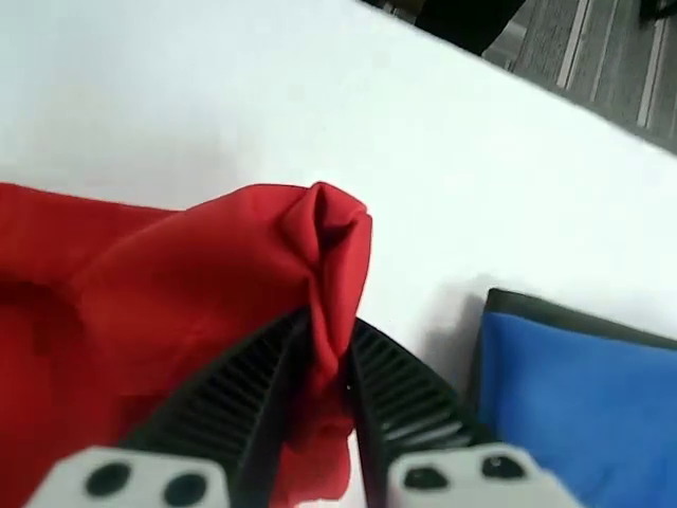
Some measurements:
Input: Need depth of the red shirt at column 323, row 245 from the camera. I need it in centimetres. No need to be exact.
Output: about 14 centimetres
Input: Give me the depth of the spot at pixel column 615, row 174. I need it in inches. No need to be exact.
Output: about 11 inches
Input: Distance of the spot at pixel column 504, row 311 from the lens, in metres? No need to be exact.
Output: about 0.22 metres
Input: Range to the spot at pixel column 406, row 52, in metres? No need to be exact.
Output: about 0.27 metres
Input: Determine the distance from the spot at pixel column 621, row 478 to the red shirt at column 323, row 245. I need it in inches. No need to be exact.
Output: about 6 inches
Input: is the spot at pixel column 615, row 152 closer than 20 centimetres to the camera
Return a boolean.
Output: false
